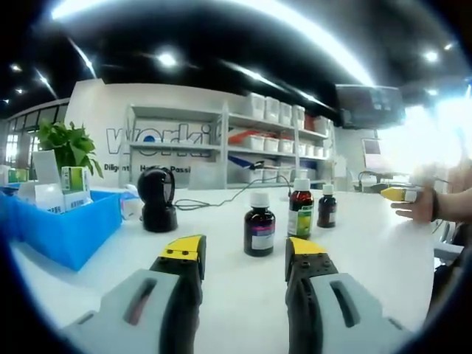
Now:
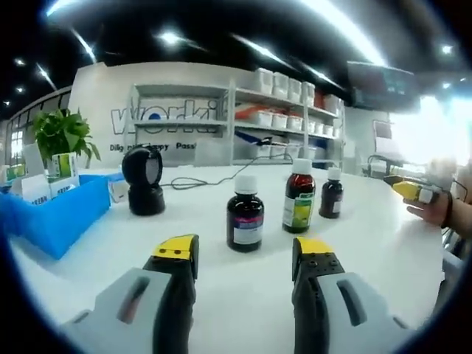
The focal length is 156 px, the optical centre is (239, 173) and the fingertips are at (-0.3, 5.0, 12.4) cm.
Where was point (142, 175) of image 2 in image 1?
[159, 193]
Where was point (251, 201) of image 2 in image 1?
[265, 213]
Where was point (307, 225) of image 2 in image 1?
[309, 233]
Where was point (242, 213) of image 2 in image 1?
[258, 223]
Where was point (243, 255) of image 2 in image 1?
[254, 261]
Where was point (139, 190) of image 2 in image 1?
[153, 208]
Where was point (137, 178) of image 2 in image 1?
[152, 196]
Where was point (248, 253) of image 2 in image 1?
[261, 258]
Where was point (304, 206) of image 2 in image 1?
[306, 217]
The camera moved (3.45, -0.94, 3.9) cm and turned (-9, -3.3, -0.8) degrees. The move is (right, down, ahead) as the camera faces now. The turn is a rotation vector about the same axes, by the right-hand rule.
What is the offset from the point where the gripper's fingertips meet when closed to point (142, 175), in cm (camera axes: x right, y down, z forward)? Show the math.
In image 1: (159, 193)
Lens distortion: too large to triangulate
Estimated depth ≈ 23.9 cm
Right of the camera ≈ -17.3 cm
Down from the camera ≈ 0.5 cm
Offset = (right, down, depth) - fingertips = (-17.3, 0.5, 23.9) - (-0.3, 5.0, 12.4) = (-17.0, -4.5, 11.5) cm
Would the fingertips close on that exact spot? no
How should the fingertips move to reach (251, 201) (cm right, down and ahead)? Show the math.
In image 1: (265, 213)
Lens distortion: small
Corrected for the turn = (265, 213) rotated by (9, 3.3, 0.8) degrees = (273, 188)
Shift in x = 273 - 251 = 22 px
Pixels from centre = 273 - 239 = 34 px
Depth = (focal length × move right - pixels from centre × move ahead) / shift = (156 × 3.45 - 34 × 3.9) / 22 = (538.2 - 132.6) / 22 = 405.6 / 22 = 18.4 cm
Right of the camera = (x - centre x) × depth / focal length = (251 - 239) × 18.4 / 156 = 1.4 cm
Down from the camera = (y - centre y) × depth / focal length = (201 - 173) × 18.4 / 156 = 3.3 cm
Offset = (right, down, depth) - fingertips = (1.4, 3.3, 18.4) - (-0.3, 5.0, 12.4) = (1.7, -1.7, 6.0) cm
Would the fingertips close on that exact spot? no
